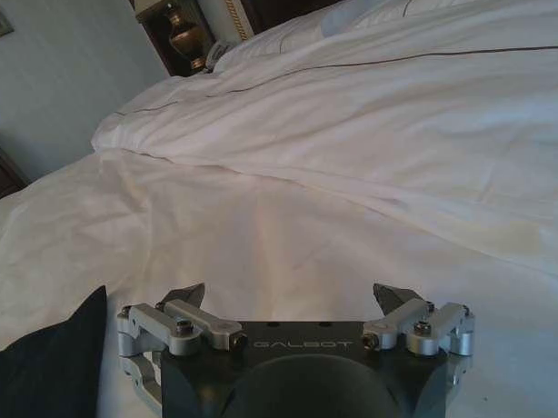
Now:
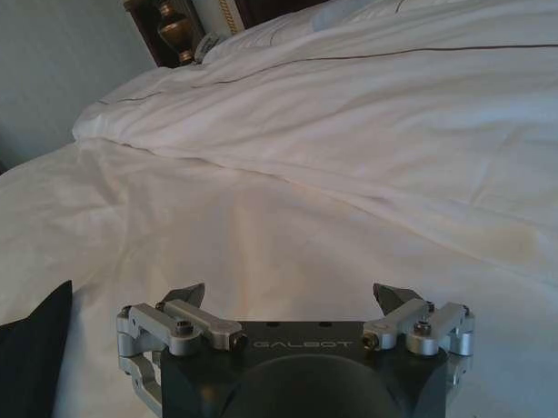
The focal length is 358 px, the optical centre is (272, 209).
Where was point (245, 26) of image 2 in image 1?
[254, 32]
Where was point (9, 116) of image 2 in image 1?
[30, 130]
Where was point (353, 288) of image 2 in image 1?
[369, 285]
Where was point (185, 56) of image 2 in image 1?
[197, 64]
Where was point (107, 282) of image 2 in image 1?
[138, 285]
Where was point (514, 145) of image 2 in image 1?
[518, 146]
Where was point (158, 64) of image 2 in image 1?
[171, 74]
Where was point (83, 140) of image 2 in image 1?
[103, 150]
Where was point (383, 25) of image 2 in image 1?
[391, 30]
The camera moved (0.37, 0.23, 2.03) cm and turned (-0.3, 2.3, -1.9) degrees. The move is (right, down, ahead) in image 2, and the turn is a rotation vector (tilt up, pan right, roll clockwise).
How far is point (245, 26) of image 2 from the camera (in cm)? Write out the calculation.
Same point in image 1: (254, 32)
Lens distortion: small
Without the rotation = (254, 32) rotated by (0.3, -2.3, 1.9) degrees = (245, 28)
Disparity in y = 28 - 26 = 2 px, too small to triangulate
Depth ≈ 189.8 cm
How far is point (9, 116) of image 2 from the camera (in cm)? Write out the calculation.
Same point in image 1: (30, 130)
Lens distortion: small
Without the rotation = (30, 130) rotated by (0.3, -2.3, 1.9) degrees = (11, 117)
Disparity in x = 11 - 9 = 2 px, too small to triangulate
Depth ≈ 281.9 cm
